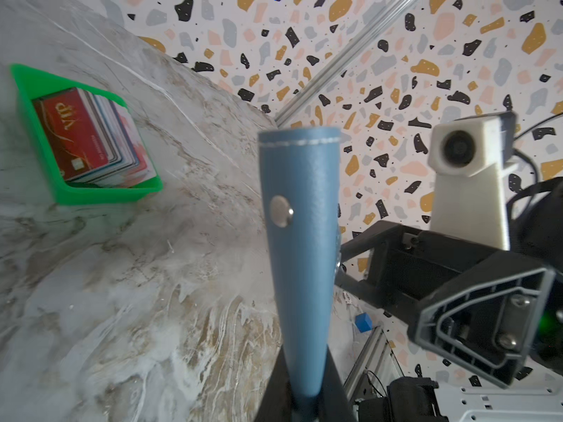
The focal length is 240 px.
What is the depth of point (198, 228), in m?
0.352
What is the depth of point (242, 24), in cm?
53.6
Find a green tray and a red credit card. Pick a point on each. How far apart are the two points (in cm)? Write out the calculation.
Green tray: at (36, 82), depth ≈ 23.7 cm
Red credit card: at (78, 148), depth ≈ 24.1 cm
Difference across the image ≈ 7.1 cm
Depth difference = 24.1 - 23.7 = 0.4 cm
Straight-line distance = √(difference across the image² + depth difference²) = √(7.1² + 0.4²) = 7.1 cm
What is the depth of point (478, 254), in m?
0.147
